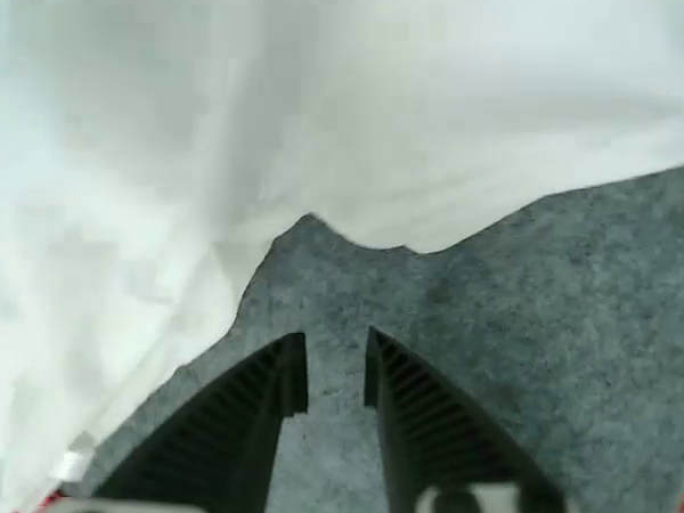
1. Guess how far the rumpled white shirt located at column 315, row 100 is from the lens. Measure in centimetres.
16.2
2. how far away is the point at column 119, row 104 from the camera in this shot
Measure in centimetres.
16.1
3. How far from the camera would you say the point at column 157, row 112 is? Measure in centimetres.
16.2
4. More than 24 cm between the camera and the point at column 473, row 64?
no
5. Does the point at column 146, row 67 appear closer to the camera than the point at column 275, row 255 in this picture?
yes
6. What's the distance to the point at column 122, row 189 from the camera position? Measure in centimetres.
17.1
